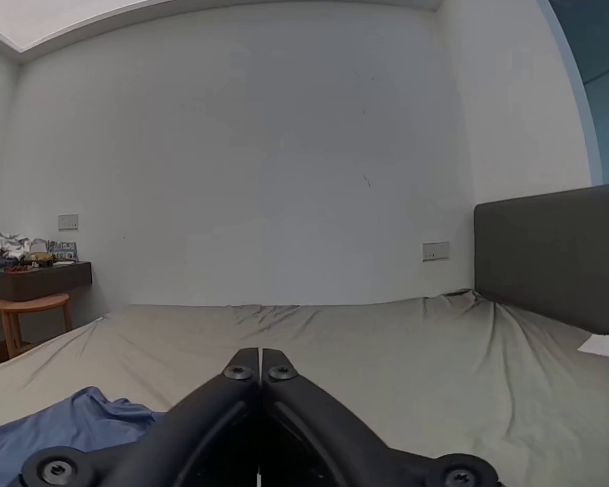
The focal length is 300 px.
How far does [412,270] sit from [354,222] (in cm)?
42.3

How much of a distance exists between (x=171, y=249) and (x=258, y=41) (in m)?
1.322

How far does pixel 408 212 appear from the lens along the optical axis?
156.3 centimetres

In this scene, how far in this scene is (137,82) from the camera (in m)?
1.422

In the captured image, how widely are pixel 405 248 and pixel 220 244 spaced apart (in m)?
0.994

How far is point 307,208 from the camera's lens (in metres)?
1.527

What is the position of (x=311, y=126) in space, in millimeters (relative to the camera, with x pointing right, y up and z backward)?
(47, 626, -1508)

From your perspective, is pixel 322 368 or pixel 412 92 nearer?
pixel 322 368

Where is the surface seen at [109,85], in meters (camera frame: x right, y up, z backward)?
(-1.212, 0.995, -1.407)

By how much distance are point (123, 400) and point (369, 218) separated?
1.354 meters

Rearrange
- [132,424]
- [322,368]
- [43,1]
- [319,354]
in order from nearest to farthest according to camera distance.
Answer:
[132,424] → [322,368] → [319,354] → [43,1]

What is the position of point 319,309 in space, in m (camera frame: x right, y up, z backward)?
(0.078, -0.334, -1.489)

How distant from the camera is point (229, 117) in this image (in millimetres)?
1476

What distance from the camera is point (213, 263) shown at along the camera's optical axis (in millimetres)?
1509

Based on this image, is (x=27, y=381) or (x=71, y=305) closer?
(x=27, y=381)

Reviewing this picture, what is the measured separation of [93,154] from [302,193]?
129.5 centimetres

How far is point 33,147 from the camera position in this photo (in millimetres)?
1382

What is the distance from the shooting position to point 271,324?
1247 millimetres

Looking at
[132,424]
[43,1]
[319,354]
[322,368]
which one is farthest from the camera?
[43,1]

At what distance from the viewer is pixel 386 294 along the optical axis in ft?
5.163

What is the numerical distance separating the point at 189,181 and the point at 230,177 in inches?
9.02

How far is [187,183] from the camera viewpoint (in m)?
1.479

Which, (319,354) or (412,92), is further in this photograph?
(412,92)
